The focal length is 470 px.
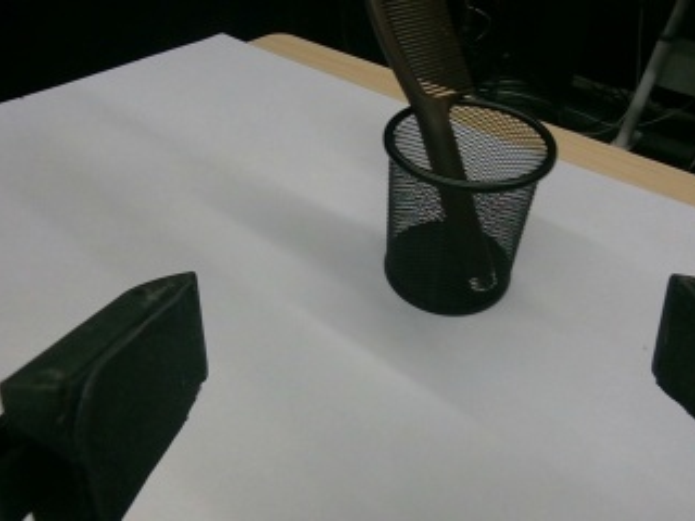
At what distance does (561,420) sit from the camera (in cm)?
23.1

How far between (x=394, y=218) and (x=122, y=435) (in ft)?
0.699

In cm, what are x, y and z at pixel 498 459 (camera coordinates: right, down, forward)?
(7.2, 9.4, 21.8)

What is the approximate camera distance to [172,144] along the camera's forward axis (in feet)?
1.397

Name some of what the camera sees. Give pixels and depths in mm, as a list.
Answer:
- comb [433,83]: 256 mm

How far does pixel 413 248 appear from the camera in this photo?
0.261m

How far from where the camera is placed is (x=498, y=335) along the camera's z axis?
27.0 cm

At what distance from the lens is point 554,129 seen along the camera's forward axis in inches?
18.92

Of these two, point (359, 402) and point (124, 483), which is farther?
point (359, 402)

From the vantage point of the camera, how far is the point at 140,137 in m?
0.434

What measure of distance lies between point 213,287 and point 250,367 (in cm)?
6.7

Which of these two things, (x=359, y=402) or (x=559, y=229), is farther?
(x=559, y=229)

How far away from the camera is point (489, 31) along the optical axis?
73.10 inches

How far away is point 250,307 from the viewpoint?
291 millimetres

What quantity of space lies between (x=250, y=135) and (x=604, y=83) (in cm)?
180.4

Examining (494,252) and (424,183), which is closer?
(424,183)

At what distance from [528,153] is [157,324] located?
0.230m

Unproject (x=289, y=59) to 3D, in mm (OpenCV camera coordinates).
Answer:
(-66, -234, 556)
